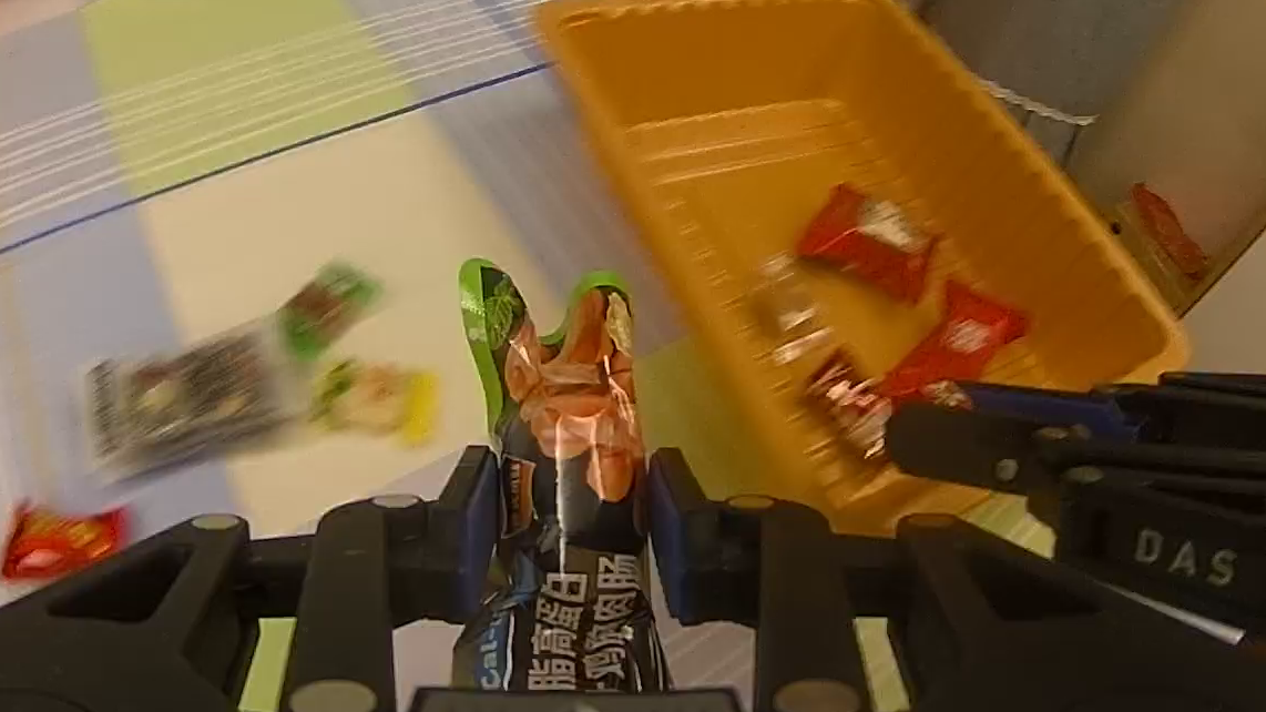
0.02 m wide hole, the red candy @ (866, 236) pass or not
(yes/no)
no
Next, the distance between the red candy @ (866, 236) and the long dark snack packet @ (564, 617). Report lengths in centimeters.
approx. 26.8 cm
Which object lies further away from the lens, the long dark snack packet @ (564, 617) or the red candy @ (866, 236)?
the red candy
